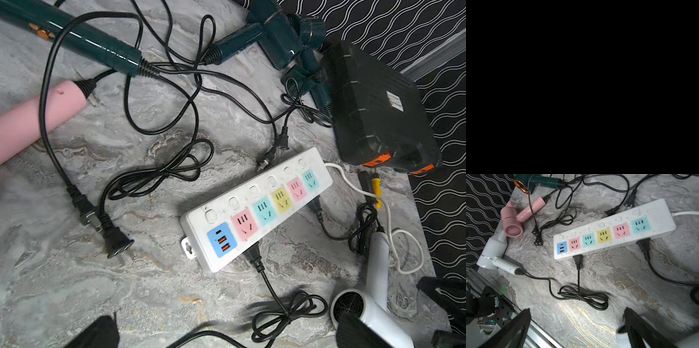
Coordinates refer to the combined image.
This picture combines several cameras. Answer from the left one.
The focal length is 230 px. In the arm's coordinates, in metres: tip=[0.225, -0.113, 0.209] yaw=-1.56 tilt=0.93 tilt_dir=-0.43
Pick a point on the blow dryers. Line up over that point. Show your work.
Blow dryers: pixel (94, 45)
Spot straight below the gripper: (137, 302)
Offset right in the image ≈ -0.087 m
Offset up in the image ≈ 0.264 m
Image right, in the arm's axes = (cos(yaw), sin(yaw)) = (cos(-1.56), sin(-1.56)) = (0.011, -1.000)
Image up, in the arm's axes = (-sin(yaw), cos(yaw)) = (1.000, 0.011)
Move = offset right × image right + offset up × image up = -0.087 × (0.011, -1.000) + 0.264 × (1.000, 0.011) = (0.263, 0.090) m
New position = tip + move = (0.225, -0.113) + (0.263, 0.090) = (0.488, -0.023) m
Length of the move = √(0.263² + 0.090²) = 0.278 m
Lined up before moving (within 0.02 m)? 0.278 ≥ 0.02, so no
